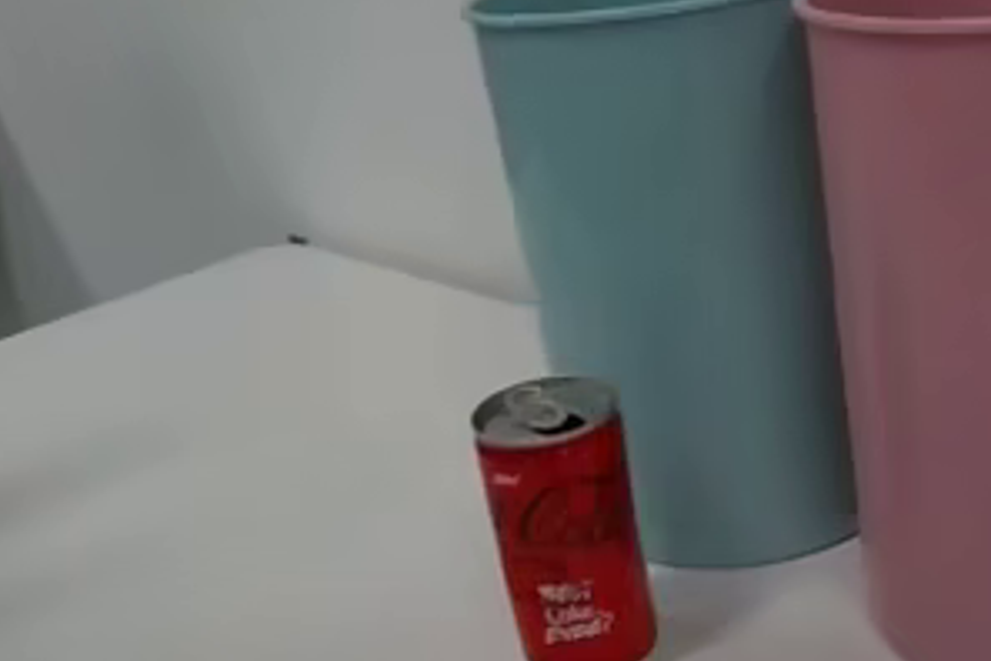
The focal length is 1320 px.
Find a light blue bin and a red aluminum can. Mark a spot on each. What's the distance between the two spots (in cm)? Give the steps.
Light blue bin: at (658, 161), depth ≈ 45.6 cm
Red aluminum can: at (555, 472), depth ≈ 43.8 cm
Difference across the image ≈ 11.4 cm
Depth difference = 45.6 - 43.8 = 1.8 cm
Distance = √(difference across the image² + depth difference²) = √(11.4² + 1.8²) = 11.5 cm
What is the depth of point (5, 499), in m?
0.705
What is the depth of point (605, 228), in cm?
47.8
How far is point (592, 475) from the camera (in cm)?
44.3
